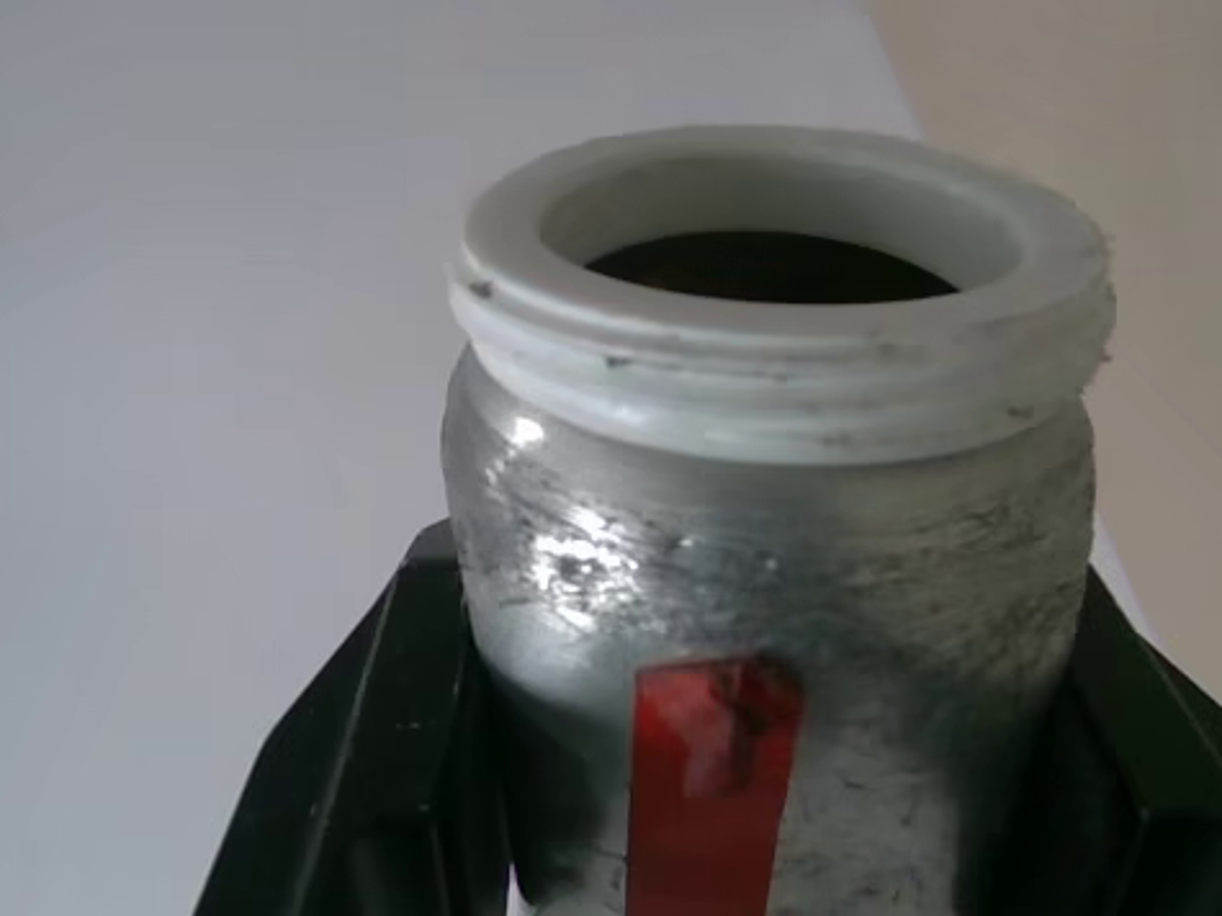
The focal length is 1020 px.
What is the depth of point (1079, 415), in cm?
6.3
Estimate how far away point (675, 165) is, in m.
0.069
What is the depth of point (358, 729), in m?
0.065
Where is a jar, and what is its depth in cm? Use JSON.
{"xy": [762, 572], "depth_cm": 5.7}
